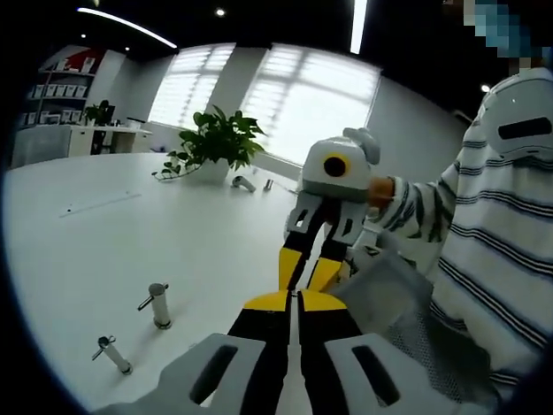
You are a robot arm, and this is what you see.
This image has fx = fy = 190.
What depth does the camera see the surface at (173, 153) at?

about 73.3 cm

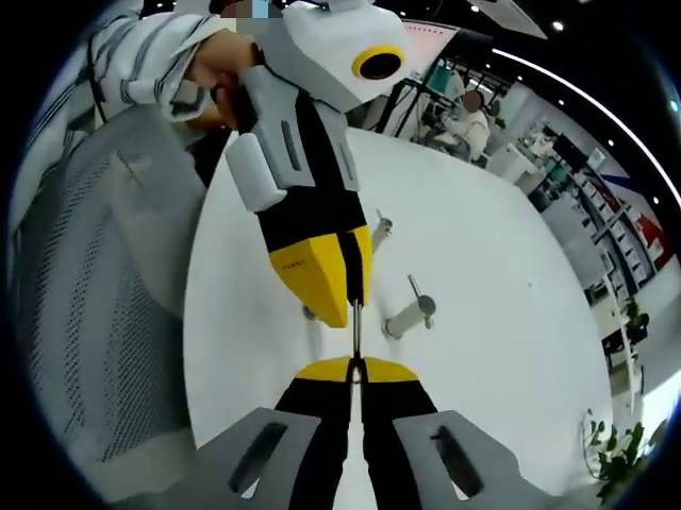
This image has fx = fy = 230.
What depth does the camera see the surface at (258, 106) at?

about 6.8 cm

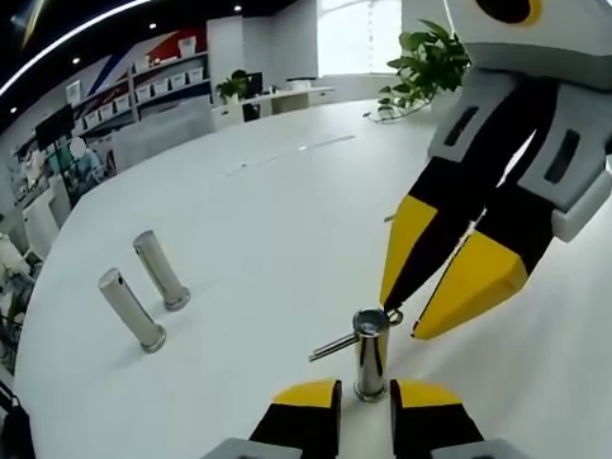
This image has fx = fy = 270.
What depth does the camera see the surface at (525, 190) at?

about 6.8 cm

